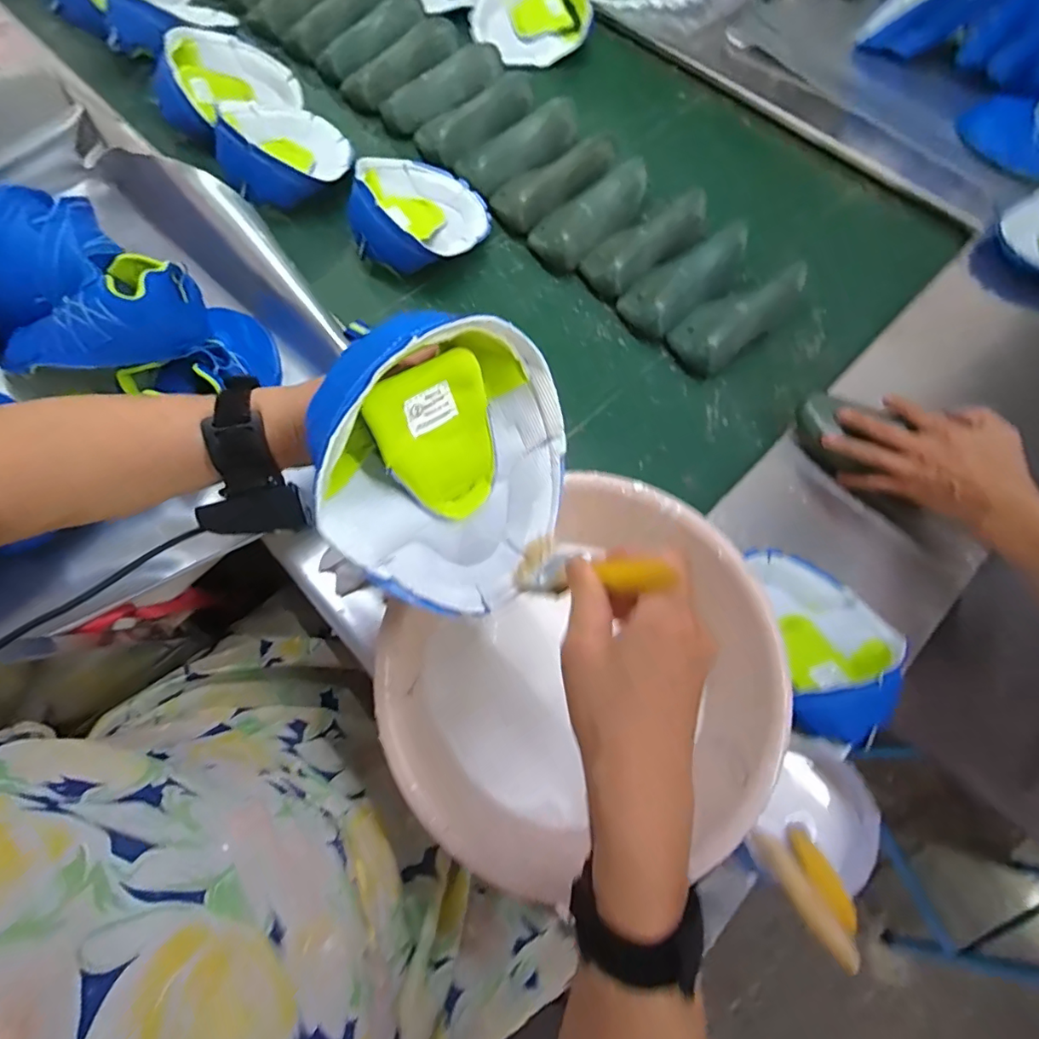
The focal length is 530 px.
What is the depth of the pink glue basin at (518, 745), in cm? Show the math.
Endpoints: (568, 473), (568, 896)
Physical size ≈ 36.1 cm
Size in the image = 896 − 473 = 423 px
Depth = focal length × physical size ÷ size in the image = 530 × 36.1 ÷ 423 = 45.2 cm
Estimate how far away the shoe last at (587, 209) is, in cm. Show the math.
Endpoints: (539, 261), (647, 171)
Physical size ≈ 20.2 cm
Size in the image = √((647 − 539)² + (261 − 171)²) = 141 px
Depth = focal length × physical size ÷ size in the image = 530 × 20.2 ÷ 141 = 75.9 cm
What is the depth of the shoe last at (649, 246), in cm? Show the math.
Endpoints: (586, 285), (707, 198)
Physical size ≈ 20.7 cm
Size in the image = √((707 − 586)² + (285 − 198)²) = 149 px
Depth = focal length × physical size ÷ size in the image = 530 × 20.7 ÷ 149 = 73.6 cm
